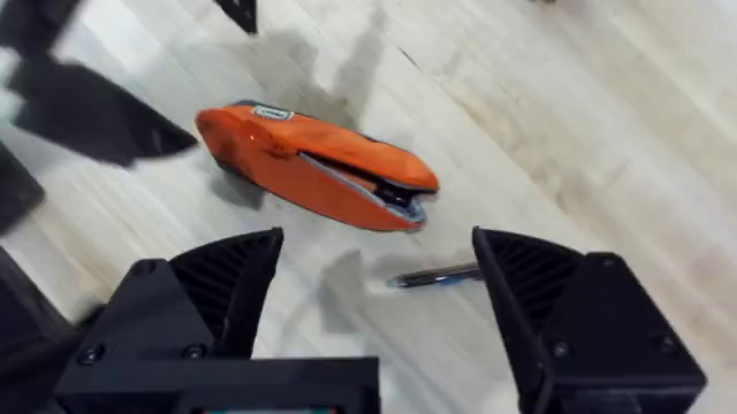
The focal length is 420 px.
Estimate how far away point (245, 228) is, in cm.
44.3
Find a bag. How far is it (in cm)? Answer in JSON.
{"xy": [306, 155], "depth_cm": 35.0}
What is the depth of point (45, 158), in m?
0.45
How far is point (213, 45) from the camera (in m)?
0.46
